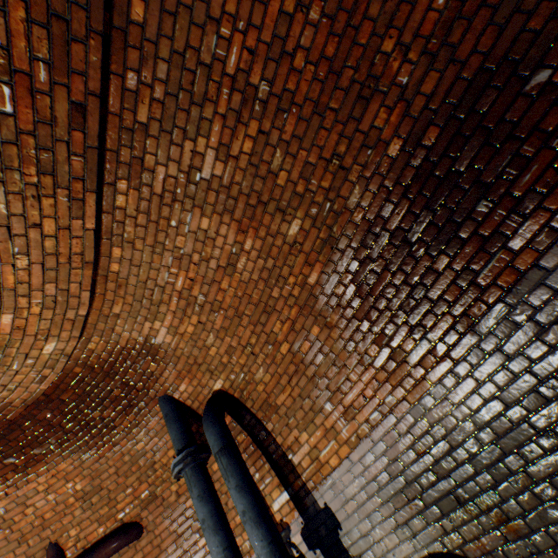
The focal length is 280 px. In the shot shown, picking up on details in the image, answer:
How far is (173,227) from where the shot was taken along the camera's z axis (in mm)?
2748

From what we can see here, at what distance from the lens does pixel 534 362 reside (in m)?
1.72

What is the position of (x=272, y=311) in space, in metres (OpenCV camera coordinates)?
(-0.07, 0.36, 3.08)

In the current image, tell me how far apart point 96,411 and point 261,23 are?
4620 mm

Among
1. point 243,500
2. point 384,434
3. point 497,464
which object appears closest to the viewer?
point 497,464

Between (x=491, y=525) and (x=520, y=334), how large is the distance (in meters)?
1.39

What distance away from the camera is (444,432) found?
2.14 meters

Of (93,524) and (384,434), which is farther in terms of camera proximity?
(93,524)

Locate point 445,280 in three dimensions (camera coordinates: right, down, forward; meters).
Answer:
(1.22, 0.01, 2.03)

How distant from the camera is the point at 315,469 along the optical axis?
120 inches

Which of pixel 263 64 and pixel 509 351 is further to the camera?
pixel 263 64

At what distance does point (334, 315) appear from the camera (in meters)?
2.72

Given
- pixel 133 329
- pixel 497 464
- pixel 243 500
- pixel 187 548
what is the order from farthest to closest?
pixel 187 548
pixel 133 329
pixel 243 500
pixel 497 464

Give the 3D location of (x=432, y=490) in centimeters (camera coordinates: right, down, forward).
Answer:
(122, 168, 222)

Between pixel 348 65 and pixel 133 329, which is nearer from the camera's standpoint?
pixel 348 65

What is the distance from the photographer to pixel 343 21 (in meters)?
1.92

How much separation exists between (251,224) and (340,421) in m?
2.17

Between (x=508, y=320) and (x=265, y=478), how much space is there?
3.20m

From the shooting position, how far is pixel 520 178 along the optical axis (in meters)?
1.69

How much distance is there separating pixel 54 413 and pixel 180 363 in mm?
1679

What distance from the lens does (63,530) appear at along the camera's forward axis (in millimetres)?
3750

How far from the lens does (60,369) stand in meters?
3.14

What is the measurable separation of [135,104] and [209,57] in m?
0.66
